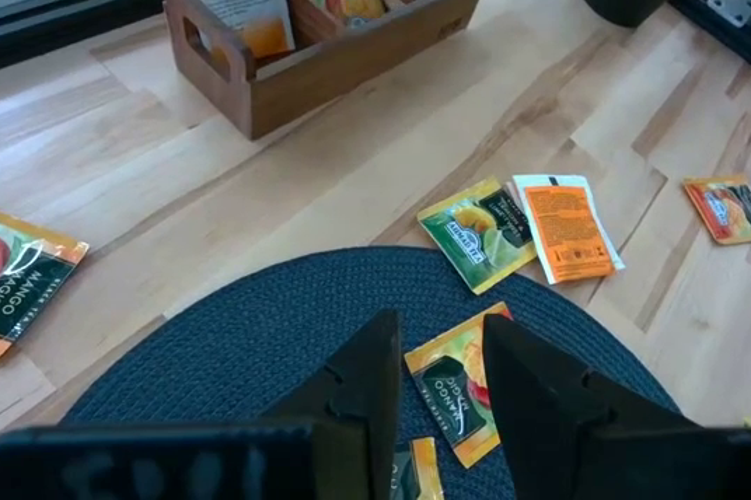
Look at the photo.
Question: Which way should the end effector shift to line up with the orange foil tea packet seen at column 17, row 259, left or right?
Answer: left

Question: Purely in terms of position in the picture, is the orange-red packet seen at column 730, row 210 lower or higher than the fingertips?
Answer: higher

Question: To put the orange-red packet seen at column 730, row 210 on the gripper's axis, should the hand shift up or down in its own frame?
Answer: down

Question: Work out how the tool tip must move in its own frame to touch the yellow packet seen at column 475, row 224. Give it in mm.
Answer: right: 35, down: 31 and forward: 194

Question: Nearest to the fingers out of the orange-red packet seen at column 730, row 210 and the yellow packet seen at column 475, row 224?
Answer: yellow packet

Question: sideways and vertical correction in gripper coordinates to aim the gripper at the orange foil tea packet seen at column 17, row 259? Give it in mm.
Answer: left: 202 and down: 24

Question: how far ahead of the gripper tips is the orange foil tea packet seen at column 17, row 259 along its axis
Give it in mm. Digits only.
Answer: 109

